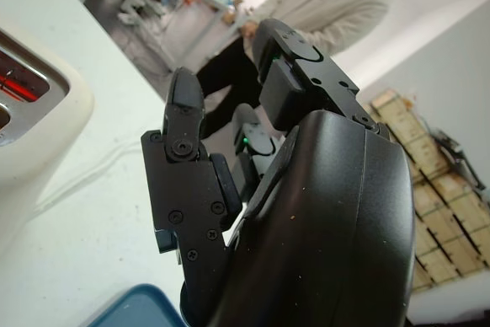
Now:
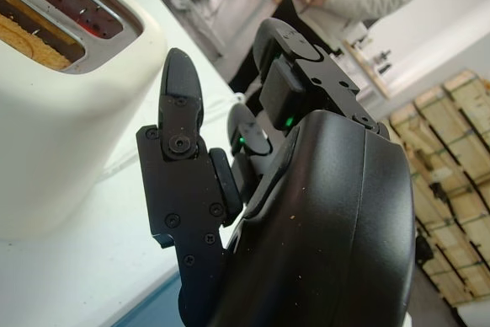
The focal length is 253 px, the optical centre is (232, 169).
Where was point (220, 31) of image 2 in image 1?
[169, 47]
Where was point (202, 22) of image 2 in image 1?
[151, 38]
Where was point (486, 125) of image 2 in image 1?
[407, 137]
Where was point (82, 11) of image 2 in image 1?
[8, 72]
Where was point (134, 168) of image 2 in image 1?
[69, 201]
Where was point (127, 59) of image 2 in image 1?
[51, 122]
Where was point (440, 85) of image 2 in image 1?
[369, 103]
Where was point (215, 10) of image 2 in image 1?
[164, 27]
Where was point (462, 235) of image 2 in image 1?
hidden
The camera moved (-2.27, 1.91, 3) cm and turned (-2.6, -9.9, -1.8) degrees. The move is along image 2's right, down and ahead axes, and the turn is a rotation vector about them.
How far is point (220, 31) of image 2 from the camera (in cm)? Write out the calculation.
Same point in image 1: (169, 47)
Lens distortion: small
With the camera's turn undone = (169, 47) rotated by (2.6, 9.9, 1.8) degrees = (217, 35)
Parallax in y = 35 - 31 = 4 px, too small to triangulate
Depth ≈ 225.3 cm
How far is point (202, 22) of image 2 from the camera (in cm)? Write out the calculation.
Same point in image 1: (151, 38)
Lens distortion: small
With the camera's turn undone = (151, 38) rotated by (2.6, 9.9, 1.8) degrees = (200, 27)
Parallax in y = 27 - 22 = 5 px, too small to triangulate
Depth ≈ 213.9 cm
